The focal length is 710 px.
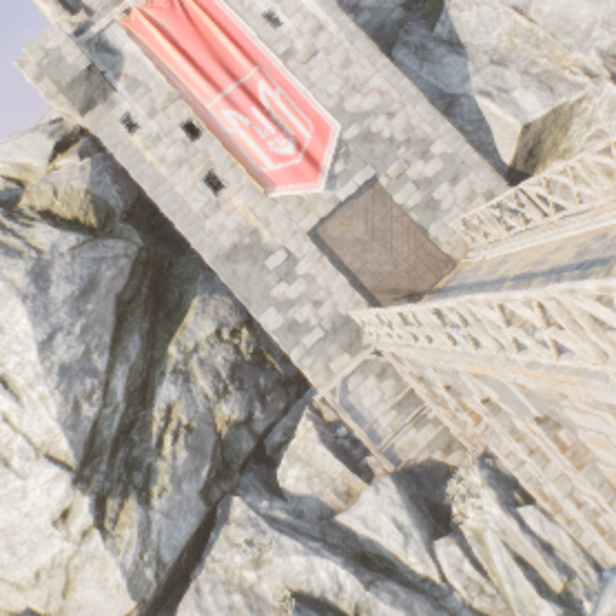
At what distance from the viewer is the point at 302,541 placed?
848 inches

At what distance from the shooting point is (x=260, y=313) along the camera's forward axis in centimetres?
2276

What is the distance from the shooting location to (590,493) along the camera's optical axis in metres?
14.2

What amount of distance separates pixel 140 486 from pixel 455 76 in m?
17.3

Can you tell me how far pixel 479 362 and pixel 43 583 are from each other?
1720cm

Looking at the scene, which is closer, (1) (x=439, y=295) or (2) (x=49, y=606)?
(1) (x=439, y=295)

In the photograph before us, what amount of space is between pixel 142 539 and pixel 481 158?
1587 cm

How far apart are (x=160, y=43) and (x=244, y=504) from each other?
1502 cm

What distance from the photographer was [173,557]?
861 inches

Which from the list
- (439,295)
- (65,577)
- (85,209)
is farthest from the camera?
(85,209)

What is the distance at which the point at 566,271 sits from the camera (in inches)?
508

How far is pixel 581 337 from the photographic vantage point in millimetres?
7660

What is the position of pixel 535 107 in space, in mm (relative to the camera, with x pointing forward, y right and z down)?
(23083, 7297, -6627)

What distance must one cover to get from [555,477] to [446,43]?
15.8 metres

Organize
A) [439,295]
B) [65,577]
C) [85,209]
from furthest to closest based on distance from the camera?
[85,209]
[65,577]
[439,295]

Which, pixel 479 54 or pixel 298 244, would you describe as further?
pixel 479 54

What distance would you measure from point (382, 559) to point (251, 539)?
3.80 meters

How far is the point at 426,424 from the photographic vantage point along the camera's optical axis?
23120 mm

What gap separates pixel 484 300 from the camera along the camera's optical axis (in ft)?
30.4

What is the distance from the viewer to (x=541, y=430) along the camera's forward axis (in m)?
13.6

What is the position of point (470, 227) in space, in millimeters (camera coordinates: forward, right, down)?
(23335, 5178, -2753)

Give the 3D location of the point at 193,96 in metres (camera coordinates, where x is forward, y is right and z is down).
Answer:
(22.58, -3.83, -7.08)

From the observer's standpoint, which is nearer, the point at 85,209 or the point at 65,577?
the point at 65,577
